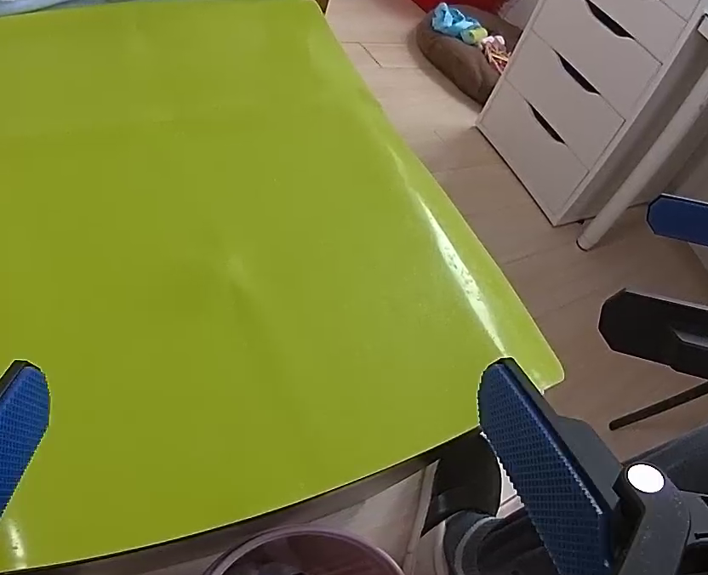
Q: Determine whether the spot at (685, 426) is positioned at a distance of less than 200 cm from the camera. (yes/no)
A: Yes
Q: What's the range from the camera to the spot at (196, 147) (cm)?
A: ~42.7 cm
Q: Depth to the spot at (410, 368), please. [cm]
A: ~37.4 cm
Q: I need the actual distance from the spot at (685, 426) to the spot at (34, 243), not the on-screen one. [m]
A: ~1.224 m
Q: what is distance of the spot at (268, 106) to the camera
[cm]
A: ~49.0 cm
